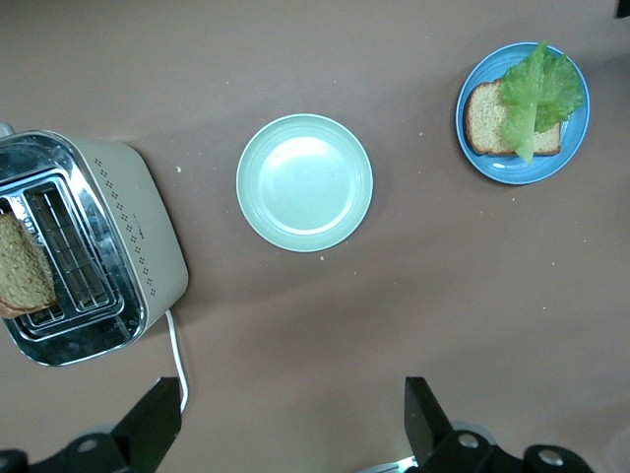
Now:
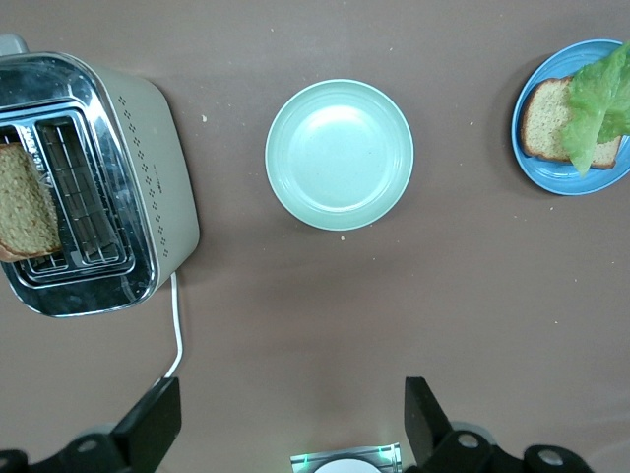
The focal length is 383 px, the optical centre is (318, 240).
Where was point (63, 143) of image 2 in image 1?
[51, 207]
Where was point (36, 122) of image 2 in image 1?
[25, 191]
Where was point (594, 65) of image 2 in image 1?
[518, 66]
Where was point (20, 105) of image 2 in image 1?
[9, 179]
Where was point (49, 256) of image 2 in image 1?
[47, 310]
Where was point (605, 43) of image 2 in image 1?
[525, 46]
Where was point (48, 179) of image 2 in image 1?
[39, 239]
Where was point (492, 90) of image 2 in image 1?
[433, 101]
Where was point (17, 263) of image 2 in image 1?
[18, 319]
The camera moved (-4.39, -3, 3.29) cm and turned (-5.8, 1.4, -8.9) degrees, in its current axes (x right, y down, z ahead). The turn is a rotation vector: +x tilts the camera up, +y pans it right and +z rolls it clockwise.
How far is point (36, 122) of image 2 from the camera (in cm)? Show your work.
In image 1: (25, 191)
Lens distortion: small
Without the rotation = (25, 191) rotated by (5.8, -1.4, 8.9) degrees = (17, 102)
Disparity in y = 102 - 122 = -20 px
Pixels from centre = 102 - 240 = -138 px
Depth = (focal length × move down - pixels from centre × move ahead) / disparity = (383 × (-3) - (-138) × 3.29) / (-20) = (-1149 - (-454.02)) / (-20) = -694.98 / (-20) = 34.7 cm
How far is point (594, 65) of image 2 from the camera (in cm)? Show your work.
In image 1: (518, 66)
Lens distortion: small
Without the rotation = (518, 66) rotated by (5.8, -1.4, 8.9) degrees = (544, 54)
Disparity in x = 544 - 594 = -50 px
Pixels from centre = 544 - 318 = 226 px
Depth = (focal length × move right - pixels from centre × move ahead) / disparity = (383 × (-4.39) - 226 × 3.29) / (-50) = (-1681.37 - 743.54) / (-50) = -2424.91 / (-50) = 48.5 cm
